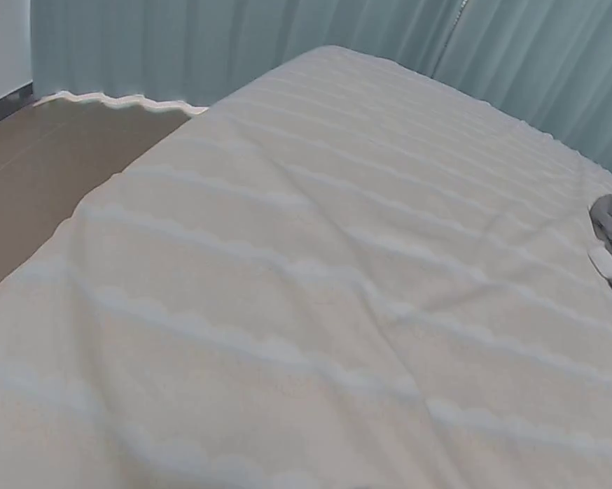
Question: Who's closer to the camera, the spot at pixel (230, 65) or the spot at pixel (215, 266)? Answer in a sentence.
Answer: Comparing how far the spot at pixel (230, 65) and the spot at pixel (215, 266) are from the camera, the nearer is the spot at pixel (215, 266).

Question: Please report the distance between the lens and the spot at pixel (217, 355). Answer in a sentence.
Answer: Relative to the camera, the spot at pixel (217, 355) sits at a depth of 20.9 cm.

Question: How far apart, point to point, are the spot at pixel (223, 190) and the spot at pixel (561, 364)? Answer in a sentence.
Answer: The spot at pixel (223, 190) and the spot at pixel (561, 364) sit about 33.6 cm from each other.

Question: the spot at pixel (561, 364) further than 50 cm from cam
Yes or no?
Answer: no

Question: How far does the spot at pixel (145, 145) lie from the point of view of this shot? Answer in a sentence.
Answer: The depth of the spot at pixel (145, 145) is 139.1 cm.

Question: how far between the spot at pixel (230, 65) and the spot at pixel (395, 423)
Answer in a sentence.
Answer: The actual distance between the spot at pixel (230, 65) and the spot at pixel (395, 423) is close to 156.7 cm.

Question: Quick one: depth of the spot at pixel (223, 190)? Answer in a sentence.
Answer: The spot at pixel (223, 190) sits 34.9 cm from the camera.

